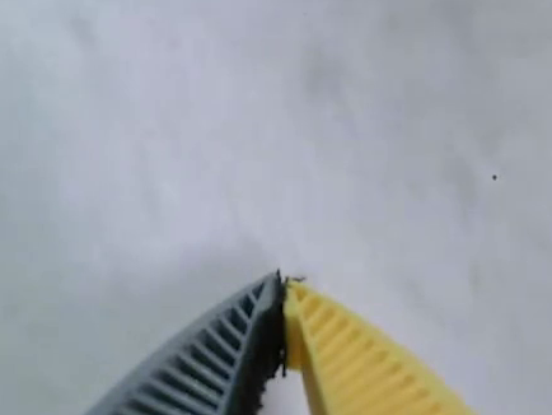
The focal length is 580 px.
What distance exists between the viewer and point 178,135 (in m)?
0.148

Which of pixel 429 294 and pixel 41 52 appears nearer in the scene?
pixel 429 294

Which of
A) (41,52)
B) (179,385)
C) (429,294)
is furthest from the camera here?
(41,52)

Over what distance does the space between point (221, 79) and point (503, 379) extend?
99mm

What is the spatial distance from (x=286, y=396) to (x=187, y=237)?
4.5 centimetres

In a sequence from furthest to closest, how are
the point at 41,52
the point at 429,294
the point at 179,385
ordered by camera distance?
the point at 41,52
the point at 429,294
the point at 179,385

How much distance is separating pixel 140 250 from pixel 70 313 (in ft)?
0.075

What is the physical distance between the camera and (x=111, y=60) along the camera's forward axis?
15.3 centimetres

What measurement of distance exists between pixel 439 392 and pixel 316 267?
0.051 meters

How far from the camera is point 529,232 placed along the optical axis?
0.435 feet

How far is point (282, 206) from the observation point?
0.142 metres

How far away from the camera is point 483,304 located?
132mm

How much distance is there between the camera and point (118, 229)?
14.7cm

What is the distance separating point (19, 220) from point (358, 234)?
8.6 cm

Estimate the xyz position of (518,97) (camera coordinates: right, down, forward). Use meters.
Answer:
(0.059, -0.027, 0.136)

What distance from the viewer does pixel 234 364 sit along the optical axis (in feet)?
0.335

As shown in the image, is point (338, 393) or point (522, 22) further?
point (522, 22)

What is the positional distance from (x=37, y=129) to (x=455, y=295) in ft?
0.371

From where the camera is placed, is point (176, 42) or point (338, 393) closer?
point (338, 393)

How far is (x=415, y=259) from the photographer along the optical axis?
5.35 inches

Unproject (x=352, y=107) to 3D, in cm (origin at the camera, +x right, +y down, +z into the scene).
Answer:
(1.9, -2.5, 14.2)

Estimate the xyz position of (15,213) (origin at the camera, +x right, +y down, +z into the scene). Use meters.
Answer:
(-0.066, 0.001, 0.151)

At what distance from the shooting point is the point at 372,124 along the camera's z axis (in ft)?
0.462
